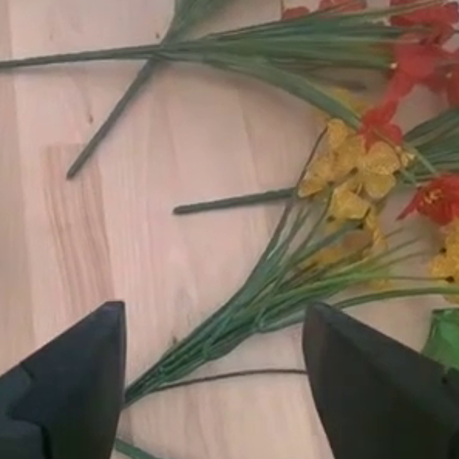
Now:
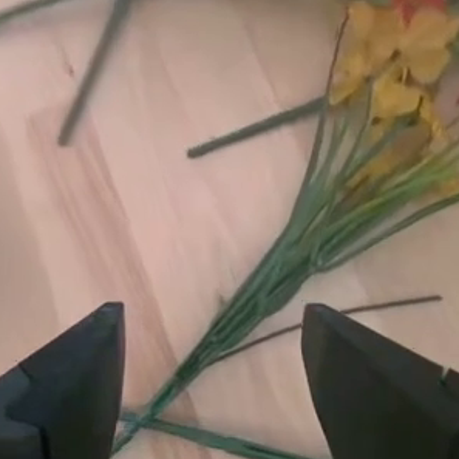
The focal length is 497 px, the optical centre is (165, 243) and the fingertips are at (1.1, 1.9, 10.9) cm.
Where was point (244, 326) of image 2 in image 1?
[188, 365]
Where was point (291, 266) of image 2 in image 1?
[237, 323]
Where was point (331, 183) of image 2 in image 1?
[285, 261]
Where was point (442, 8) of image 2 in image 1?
[398, 143]
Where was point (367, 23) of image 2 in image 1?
[339, 139]
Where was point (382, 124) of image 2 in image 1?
[335, 222]
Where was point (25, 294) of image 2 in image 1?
[8, 299]
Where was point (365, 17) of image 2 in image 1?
[339, 133]
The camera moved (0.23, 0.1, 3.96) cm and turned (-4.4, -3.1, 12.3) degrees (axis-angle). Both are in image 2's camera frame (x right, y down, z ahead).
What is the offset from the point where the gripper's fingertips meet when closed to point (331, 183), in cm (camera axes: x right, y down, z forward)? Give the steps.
Match in image 1: (285, 261)
Lens distortion: small
With the camera's turn undone = (285, 261) rotated by (4.4, 3.1, -12.3) degrees = (311, 194)
Disparity in x = 311 - 331 = -20 px
Pixels from centre = 311 - 165 = 146 px
Depth = (focal length * move right - pixels from centre * move ahead) / disparity = (497 * 0.23 - 146 * 3.96) / (-20) = (114.31 - 578.16) / (-20) = -463.85 / (-20) = 23.2 cm
Right of the camera = (x - centre x) * depth / focal length = (331 - 165) * 23.2 / 497 = 7.7 cm
Down from the camera = (y - centre y) * depth / focal length = (183 - 243) * 23.2 / 497 = -2.8 cm
Offset = (right, down, depth) - fingertips = (7.7, -2.8, 23.2) - (1.1, 1.9, 10.9) = (6.6, -4.7, 12.3) cm
Between the fingers? no
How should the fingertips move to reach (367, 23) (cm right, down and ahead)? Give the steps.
Match in image 1: (339, 139)
Lens distortion: small
With the camera's turn undone = (339, 139) rotated by (4.4, 3.1, -12.3) degrees = (342, 57)
Disparity in y = 57 - 23 = 34 px
Pixels from centre = 57 - 243 = -186 px
Depth = (focal length * move down - pixels from centre * move ahead) / disparity = (497 * 0.1 - (-186) * 3.96) / 34 = (49.7 - (-736.56)) / 34 = 786.26 / 34 = 23.1 cm
Right of the camera = (x - centre x) * depth / focal length = (367 - 165) * 23.1 / 497 = 9.4 cm
Down from the camera = (y - centre y) * depth / focal length = (23 - 243) * 23.1 / 497 = -10.2 cm
Offset = (right, down, depth) - fingertips = (9.4, -10.2, 23.1) - (1.1, 1.9, 10.9) = (8.3, -12.1, 12.2) cm
Between the fingers? no
